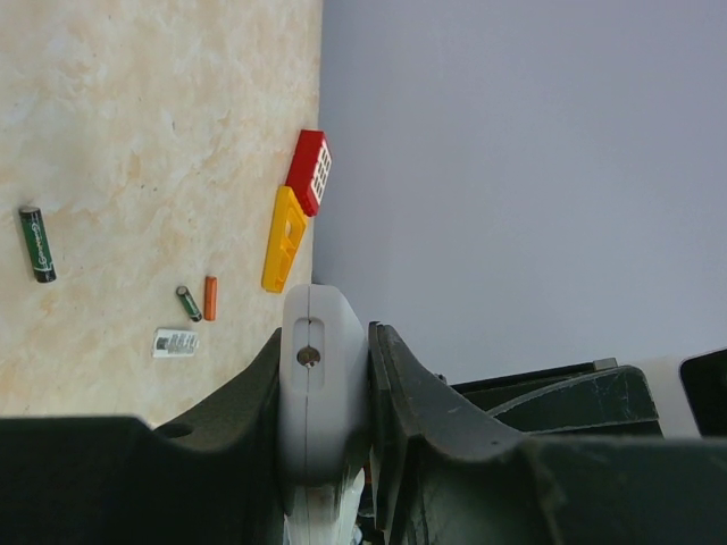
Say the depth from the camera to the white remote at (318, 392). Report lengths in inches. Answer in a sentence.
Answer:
The distance between the lens and the white remote at (318, 392) is 4.1in.
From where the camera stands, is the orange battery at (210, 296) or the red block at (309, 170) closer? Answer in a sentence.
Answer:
In the depth comparison of the orange battery at (210, 296) and the red block at (309, 170), the closer one is the orange battery.
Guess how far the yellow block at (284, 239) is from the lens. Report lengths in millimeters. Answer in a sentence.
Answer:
The camera is separated from the yellow block at (284, 239) by 637mm.
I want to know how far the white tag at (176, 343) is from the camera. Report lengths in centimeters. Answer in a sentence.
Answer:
The camera sees the white tag at (176, 343) at a depth of 43.8cm.
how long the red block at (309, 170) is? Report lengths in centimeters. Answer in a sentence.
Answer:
Measured end to end, the red block at (309, 170) is approximately 10.5cm.
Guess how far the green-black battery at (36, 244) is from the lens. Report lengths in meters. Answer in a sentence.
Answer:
The distance between the lens and the green-black battery at (36, 244) is 0.269m.
